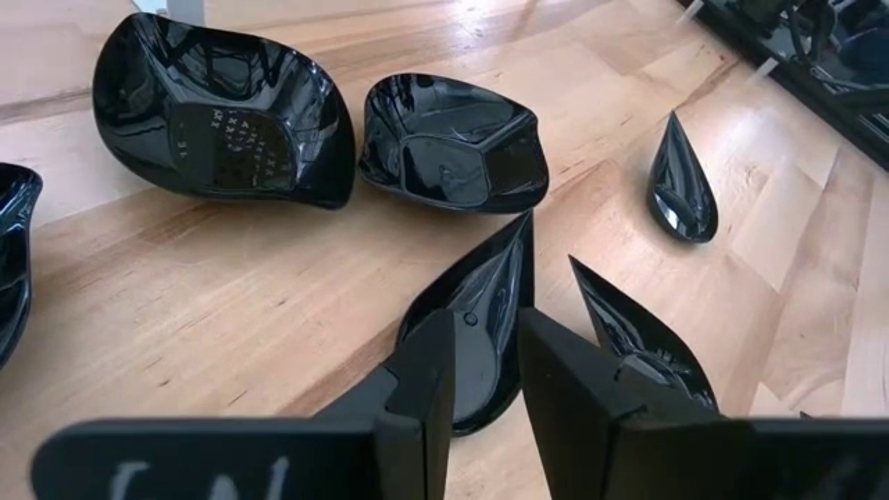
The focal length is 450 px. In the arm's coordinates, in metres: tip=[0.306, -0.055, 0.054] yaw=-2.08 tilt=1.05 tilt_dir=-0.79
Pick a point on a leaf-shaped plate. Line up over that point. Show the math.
Leaf-shaped plate: at (478, 313)
Going straight down, the gripper lands at: (399, 408)
Error right in the picture ≈ 0.025 m
Error up in the picture ≈ 0.036 m
Picture right, in the arm's axes = (cos(yaw), sin(yaw)) = (cos(-2.08), sin(-2.08)) = (-0.487, -0.873)
Picture up, in the arm's axes = (-sin(yaw), cos(yaw)) = (0.873, -0.487)
Move = error right × picture right + error up × picture up = 0.025 × (-0.487, -0.873) + 0.036 × (0.873, -0.487) = (0.019, -0.039) m
Goal = tip + move = (0.306, -0.055) + (0.019, -0.039) = (0.325, -0.094) m
Length of the move = √(0.019² + (-0.039)²) = 0.043 m
Already lined up (within 0.02 m)? 0.043 ≥ 0.02, so no
